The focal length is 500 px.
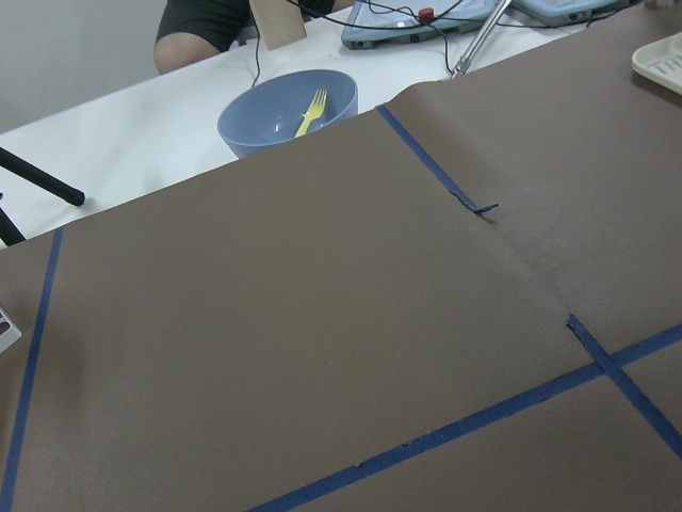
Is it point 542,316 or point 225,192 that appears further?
point 225,192

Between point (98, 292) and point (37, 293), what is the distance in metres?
0.07

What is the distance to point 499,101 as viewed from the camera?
0.54 meters

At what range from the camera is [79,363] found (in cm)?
41.3

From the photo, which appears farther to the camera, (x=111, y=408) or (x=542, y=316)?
(x=111, y=408)

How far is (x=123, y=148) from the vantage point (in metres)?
0.91

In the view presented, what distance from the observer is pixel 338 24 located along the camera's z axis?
1.01 metres

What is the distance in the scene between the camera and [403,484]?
0.934 feet

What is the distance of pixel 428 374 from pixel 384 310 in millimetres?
65

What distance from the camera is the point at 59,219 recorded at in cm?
78.1

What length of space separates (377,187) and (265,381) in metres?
0.22

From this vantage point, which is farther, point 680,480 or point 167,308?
point 167,308

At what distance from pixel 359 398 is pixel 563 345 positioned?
13.7 cm

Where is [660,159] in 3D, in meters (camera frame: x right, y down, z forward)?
(0.271, -0.084, 0.420)

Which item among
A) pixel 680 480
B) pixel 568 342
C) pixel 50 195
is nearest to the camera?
pixel 680 480

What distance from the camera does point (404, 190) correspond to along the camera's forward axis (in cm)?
47.1

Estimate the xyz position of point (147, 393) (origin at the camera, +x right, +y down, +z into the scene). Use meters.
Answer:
(-0.147, 0.101, 0.374)

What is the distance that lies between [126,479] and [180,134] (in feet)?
2.26

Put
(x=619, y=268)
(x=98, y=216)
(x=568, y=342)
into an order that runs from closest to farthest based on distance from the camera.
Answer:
(x=568, y=342) → (x=619, y=268) → (x=98, y=216)

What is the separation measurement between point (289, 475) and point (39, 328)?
29.7 centimetres

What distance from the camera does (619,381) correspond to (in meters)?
0.30

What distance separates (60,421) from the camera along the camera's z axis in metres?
0.38

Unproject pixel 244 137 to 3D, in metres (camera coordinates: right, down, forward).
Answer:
(-0.135, -0.170, 0.691)
